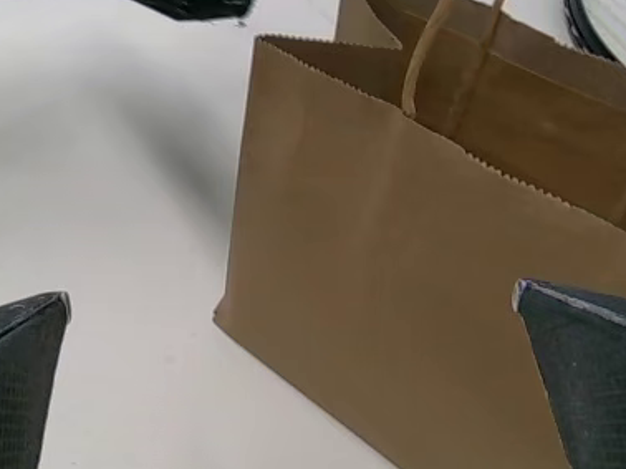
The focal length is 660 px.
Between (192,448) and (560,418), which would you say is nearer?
(560,418)

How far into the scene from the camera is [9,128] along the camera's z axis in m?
0.376

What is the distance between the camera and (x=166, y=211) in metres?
0.358

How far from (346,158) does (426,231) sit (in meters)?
0.033

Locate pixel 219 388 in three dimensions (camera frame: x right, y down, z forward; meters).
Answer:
(-0.043, 0.071, 0.298)

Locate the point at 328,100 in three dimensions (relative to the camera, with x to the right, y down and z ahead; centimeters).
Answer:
(0.4, -4.1, 20.1)

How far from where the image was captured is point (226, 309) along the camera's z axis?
0.306 m

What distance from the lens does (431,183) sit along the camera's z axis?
0.638 ft

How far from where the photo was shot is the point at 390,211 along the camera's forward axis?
20.9 cm

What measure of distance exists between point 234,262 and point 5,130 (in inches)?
7.64

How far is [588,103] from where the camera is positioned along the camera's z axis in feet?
0.868

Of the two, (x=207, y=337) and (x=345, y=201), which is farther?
(x=207, y=337)

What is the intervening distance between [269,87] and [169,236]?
158mm

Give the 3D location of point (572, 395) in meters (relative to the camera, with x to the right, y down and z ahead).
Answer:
(0.035, 0.022, 0.093)

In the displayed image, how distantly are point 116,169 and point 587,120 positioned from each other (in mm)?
242

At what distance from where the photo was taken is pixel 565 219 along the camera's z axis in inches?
6.88

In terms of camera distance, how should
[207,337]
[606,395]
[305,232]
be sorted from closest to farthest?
1. [606,395]
2. [305,232]
3. [207,337]

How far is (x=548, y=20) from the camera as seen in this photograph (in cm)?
52.6

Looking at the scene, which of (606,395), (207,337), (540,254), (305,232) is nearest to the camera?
(606,395)

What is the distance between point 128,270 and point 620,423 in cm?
28.3

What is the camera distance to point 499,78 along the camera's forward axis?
0.905ft

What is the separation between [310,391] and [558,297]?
21.1cm

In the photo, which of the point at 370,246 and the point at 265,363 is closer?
the point at 370,246
